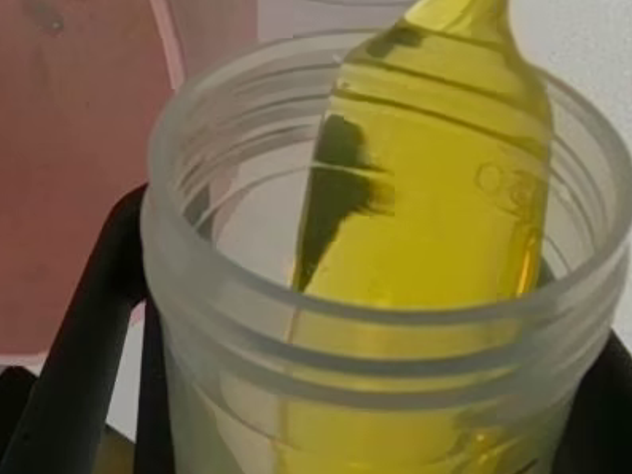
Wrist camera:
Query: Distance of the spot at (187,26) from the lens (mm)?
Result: Estimated at 159 mm.
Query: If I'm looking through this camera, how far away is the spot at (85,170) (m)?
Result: That's 0.251 m.
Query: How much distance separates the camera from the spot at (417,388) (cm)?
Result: Around 8.1 cm.
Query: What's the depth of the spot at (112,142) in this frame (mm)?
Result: 252 mm, roughly.
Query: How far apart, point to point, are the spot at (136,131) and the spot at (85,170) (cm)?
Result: It's about 1.6 cm.
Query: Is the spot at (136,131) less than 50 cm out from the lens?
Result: yes
